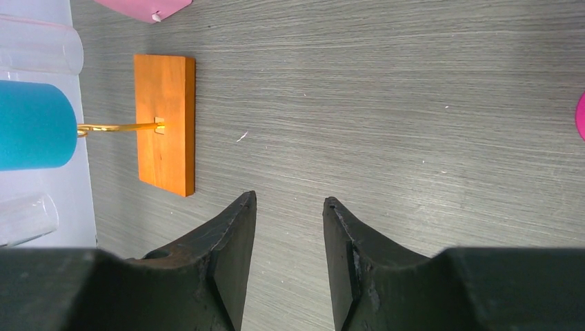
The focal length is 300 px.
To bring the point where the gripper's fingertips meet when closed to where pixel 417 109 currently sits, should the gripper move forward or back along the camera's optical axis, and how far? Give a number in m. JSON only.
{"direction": "forward", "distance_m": 0.149}

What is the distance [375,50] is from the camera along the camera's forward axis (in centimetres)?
30.7

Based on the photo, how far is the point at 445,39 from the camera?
0.275 metres

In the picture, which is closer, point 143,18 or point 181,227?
point 143,18

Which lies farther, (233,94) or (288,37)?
(233,94)

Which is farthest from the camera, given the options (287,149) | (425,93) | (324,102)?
(287,149)

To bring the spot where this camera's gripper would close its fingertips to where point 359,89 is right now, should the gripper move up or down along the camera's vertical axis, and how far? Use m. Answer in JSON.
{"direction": "up", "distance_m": 0.100}

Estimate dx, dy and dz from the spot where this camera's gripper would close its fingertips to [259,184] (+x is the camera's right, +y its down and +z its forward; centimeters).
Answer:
(-4.5, 0.8, 26.7)

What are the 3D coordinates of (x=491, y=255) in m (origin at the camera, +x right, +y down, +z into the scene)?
(0.023, 0.010, 0.034)

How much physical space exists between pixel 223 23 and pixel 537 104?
36.2 cm

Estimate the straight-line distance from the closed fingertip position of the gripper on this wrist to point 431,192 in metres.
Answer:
0.214

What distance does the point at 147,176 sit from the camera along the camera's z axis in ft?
1.682

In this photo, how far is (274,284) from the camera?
17.24 inches

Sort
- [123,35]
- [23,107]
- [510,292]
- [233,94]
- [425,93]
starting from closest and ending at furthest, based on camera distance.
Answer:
[510,292]
[23,107]
[425,93]
[233,94]
[123,35]

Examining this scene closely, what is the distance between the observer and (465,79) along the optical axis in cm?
27.3

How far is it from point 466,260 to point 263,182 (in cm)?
38.5

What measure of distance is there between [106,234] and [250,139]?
0.479 metres

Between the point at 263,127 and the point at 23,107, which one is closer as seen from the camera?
the point at 23,107

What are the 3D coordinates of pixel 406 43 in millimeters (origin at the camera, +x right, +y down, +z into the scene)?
(111, -121, 292)

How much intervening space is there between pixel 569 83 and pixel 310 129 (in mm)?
238

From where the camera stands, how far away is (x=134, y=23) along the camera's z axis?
483 millimetres

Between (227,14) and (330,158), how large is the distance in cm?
23.4

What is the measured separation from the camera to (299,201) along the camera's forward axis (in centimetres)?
38.9

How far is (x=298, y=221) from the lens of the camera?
15.60 inches

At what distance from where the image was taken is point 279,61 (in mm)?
365

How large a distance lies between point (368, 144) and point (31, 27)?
1.216 ft

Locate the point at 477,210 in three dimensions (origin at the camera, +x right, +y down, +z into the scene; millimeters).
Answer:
(178, 43, 289)
